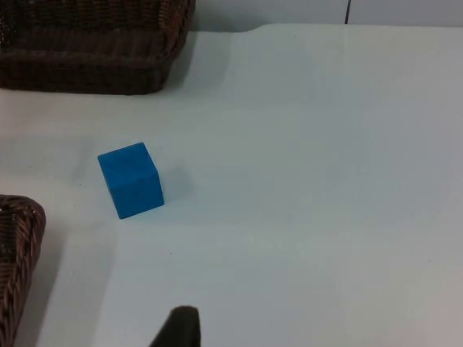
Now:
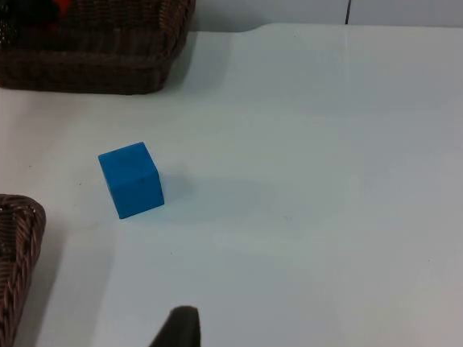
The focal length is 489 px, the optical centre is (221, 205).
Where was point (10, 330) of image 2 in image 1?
[11, 331]
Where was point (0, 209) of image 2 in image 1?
[0, 210]
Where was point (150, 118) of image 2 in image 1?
[150, 118]
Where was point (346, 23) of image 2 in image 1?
[346, 23]
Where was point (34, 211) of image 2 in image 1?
[33, 211]
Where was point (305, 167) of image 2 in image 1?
[305, 167]
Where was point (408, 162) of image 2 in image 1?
[408, 161]
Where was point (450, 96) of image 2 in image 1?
[450, 95]
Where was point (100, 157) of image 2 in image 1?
[100, 157]
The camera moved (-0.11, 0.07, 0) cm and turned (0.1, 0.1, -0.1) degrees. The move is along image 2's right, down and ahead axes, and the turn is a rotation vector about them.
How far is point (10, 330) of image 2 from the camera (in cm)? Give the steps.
In image 1: (11, 331)
Lens distortion: small
With the camera's turn undone = (11, 331) rotated by (-0.1, -0.1, 0.1) degrees = (10, 332)
Parallax in y = 332 − 330 = 2 px, too small to triangulate
Depth ≈ 37.3 cm
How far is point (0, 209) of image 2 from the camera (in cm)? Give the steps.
In image 1: (0, 210)
Lens distortion: small
With the camera's turn undone = (0, 210) rotated by (-0.1, -0.1, 0.1) degrees = (-1, 210)
Parallax in x = -1 − 0 = -1 px, too small to triangulate
Depth ≈ 44.0 cm
